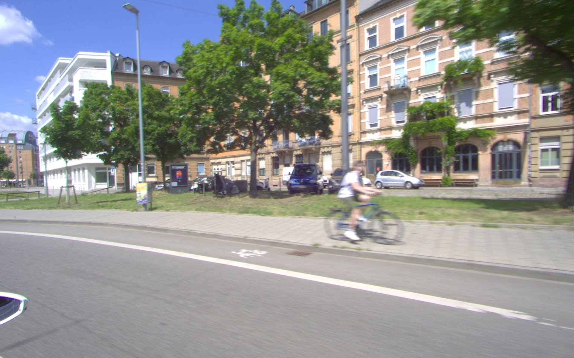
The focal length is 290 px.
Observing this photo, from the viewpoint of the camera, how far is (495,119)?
2174cm

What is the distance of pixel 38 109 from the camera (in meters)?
68.8

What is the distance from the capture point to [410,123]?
2471 centimetres

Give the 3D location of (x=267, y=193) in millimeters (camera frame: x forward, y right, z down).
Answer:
(20062, -1387, 565)

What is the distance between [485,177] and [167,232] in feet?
75.8

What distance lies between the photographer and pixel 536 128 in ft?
66.0

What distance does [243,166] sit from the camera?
4180 cm

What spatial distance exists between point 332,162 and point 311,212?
71.2ft

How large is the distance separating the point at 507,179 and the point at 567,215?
16.9 meters

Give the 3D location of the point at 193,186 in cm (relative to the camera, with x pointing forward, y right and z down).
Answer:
(2095, -668, 17)

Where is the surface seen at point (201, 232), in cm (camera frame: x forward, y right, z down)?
(839, -245, 133)

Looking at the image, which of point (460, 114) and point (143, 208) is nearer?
point (143, 208)

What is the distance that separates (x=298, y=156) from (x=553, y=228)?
29107 millimetres

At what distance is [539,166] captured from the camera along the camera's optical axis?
2021 cm

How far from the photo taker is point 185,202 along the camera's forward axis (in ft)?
54.6

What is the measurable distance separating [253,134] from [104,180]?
4023 centimetres

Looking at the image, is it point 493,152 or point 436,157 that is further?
point 436,157

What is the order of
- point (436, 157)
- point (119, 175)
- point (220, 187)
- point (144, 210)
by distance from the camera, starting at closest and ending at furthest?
point (144, 210) < point (220, 187) < point (436, 157) < point (119, 175)

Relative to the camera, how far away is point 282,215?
10588 mm

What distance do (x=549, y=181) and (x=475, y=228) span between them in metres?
18.2

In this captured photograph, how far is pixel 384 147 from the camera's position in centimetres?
2759

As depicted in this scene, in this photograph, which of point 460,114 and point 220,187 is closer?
point 220,187

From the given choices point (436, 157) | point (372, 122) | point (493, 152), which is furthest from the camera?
point (372, 122)
